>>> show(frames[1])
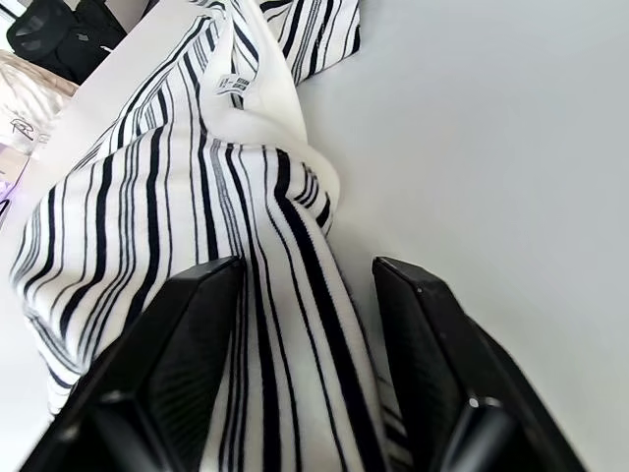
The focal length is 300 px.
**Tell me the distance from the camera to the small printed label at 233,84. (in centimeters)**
About 15.7 cm.

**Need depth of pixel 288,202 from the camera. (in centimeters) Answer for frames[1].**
About 10.8 cm.

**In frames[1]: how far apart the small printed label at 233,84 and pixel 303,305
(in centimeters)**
About 13.1 cm.

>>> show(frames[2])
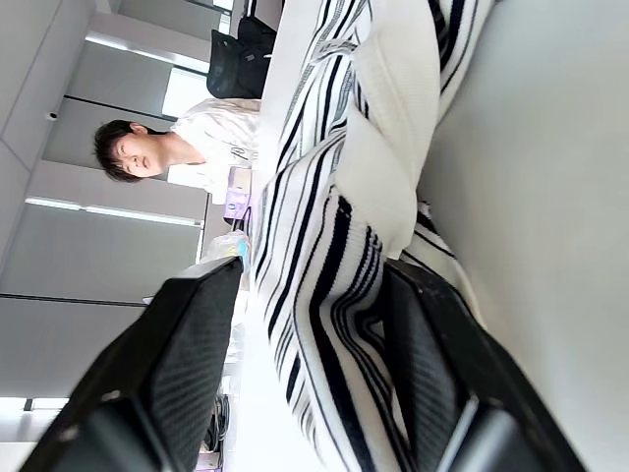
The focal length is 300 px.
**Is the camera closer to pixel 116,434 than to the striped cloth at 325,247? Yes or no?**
Yes.

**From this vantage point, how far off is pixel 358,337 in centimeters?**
About 8.5 cm.

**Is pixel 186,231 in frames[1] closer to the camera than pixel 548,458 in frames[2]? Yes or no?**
No.

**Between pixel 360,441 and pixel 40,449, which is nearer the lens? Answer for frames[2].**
Pixel 40,449.

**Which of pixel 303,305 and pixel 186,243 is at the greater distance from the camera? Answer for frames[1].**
Pixel 186,243.

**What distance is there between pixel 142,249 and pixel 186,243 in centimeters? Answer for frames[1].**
About 2.1 cm.

